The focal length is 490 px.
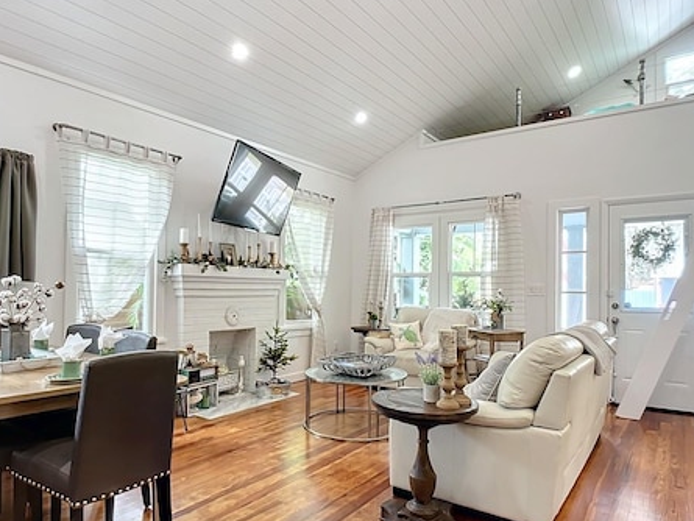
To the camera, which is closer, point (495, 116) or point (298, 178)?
point (298, 178)

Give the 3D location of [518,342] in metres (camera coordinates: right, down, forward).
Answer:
(1.85, 0.90, 5.40)

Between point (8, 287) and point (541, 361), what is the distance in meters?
2.93

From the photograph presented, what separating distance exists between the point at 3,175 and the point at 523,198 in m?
5.01

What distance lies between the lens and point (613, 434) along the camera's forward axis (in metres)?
4.16

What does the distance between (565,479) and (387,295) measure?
159 inches

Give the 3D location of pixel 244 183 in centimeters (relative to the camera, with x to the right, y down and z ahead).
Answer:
(-103, -76, 490)

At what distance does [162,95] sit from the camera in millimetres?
4366

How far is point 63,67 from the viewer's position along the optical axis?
3707 millimetres

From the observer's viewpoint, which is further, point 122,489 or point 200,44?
point 200,44

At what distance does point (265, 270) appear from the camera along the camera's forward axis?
17.7 ft

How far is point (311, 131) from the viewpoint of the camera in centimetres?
565

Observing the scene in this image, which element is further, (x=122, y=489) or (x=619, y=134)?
(x=619, y=134)

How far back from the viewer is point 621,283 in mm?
5221

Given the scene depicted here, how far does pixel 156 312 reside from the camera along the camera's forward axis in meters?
4.40

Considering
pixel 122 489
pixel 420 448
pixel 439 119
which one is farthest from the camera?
pixel 439 119

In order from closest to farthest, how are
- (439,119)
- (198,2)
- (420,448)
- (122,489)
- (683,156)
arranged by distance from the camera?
(122,489) → (420,448) → (198,2) → (683,156) → (439,119)

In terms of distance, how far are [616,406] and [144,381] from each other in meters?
4.88

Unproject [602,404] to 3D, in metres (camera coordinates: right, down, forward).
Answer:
(1.97, 1.13, 3.86)

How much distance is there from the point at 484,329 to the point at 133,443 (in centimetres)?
409

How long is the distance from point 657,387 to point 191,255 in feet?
15.8

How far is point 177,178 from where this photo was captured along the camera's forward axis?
466cm

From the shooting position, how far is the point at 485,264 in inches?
231
